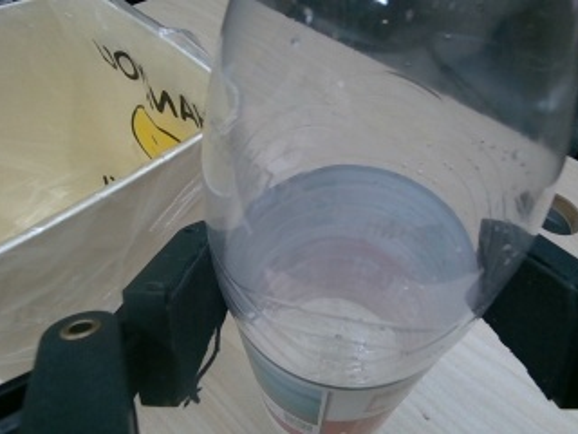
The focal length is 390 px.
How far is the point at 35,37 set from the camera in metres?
0.237

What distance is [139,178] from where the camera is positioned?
0.147 meters

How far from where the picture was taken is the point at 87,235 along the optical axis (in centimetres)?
14.7

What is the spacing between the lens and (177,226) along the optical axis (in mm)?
178

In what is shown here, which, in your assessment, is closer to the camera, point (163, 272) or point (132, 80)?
point (163, 272)

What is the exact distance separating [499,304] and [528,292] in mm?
11

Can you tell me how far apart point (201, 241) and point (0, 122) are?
23.3 cm

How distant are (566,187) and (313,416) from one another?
36.4cm

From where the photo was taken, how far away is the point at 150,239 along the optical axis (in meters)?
0.171

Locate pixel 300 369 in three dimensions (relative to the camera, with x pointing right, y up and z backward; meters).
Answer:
(0.002, -0.031, -0.079)

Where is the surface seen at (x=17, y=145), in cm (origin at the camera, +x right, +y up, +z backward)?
(-17.4, 4.6, -26.3)

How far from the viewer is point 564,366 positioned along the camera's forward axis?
6.9cm

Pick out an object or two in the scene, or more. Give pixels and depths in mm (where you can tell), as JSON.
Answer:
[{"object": "bin", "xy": [51, 136], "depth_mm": 277}, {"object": "bottle", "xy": [369, 163]}]

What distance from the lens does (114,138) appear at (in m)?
0.303

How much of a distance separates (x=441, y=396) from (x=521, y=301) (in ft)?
0.608

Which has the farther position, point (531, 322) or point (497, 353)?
point (497, 353)

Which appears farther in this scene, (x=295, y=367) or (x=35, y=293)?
(x=35, y=293)

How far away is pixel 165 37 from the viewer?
0.205 meters
